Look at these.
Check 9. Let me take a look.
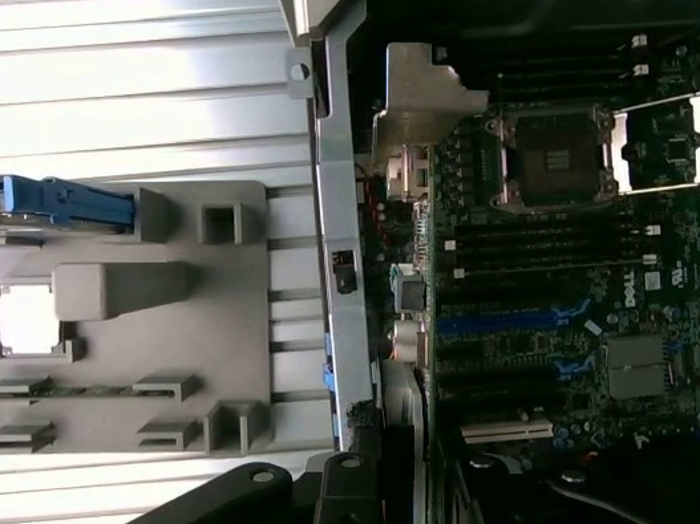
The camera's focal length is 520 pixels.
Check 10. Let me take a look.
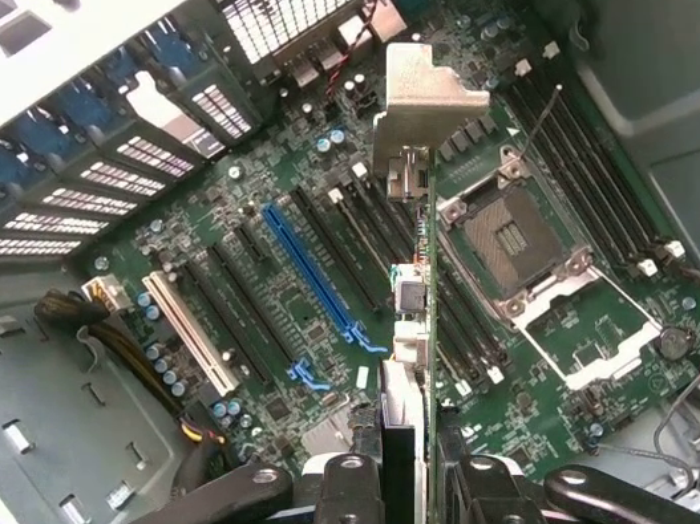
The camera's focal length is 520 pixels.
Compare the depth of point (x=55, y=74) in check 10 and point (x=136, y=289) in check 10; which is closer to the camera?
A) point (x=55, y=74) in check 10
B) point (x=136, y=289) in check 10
A
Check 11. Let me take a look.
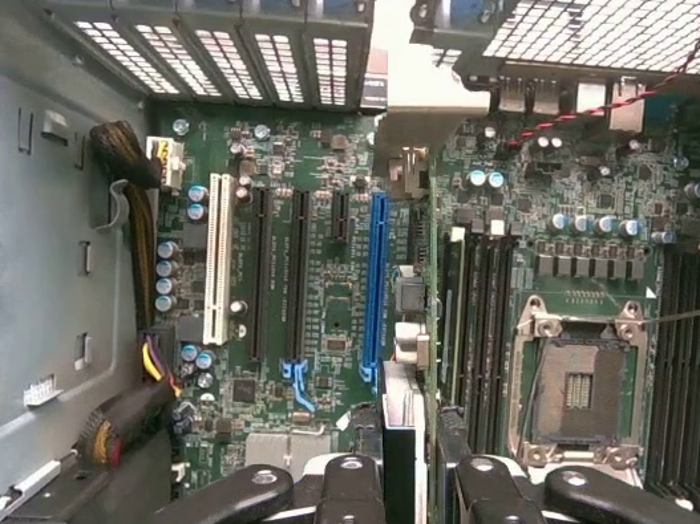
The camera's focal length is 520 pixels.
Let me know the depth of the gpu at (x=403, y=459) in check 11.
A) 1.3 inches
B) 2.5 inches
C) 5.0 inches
C
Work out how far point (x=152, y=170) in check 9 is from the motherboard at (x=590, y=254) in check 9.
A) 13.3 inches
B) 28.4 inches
A
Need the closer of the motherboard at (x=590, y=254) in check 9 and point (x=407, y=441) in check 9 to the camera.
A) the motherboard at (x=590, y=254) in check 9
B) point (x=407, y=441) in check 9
B
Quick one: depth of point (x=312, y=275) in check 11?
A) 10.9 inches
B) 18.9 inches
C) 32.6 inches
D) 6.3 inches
A
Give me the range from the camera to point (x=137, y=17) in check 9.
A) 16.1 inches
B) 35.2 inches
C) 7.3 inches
A
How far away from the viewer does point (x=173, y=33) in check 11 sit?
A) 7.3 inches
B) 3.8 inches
A
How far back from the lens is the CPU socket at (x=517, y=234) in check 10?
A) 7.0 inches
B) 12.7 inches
B
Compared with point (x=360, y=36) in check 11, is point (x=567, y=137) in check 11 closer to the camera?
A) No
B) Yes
A
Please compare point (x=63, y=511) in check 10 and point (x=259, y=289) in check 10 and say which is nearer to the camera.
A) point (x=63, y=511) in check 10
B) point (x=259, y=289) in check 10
A
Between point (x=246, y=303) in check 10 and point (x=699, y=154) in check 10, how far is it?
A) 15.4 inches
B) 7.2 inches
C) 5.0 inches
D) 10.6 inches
D
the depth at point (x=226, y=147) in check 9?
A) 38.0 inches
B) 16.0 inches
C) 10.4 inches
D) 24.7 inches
B
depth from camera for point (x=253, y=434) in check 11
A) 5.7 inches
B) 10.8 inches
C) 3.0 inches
B
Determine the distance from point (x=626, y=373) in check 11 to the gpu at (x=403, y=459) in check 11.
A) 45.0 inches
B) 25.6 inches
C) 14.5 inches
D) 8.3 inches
D
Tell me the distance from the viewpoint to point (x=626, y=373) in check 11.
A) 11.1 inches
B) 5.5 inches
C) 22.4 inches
A
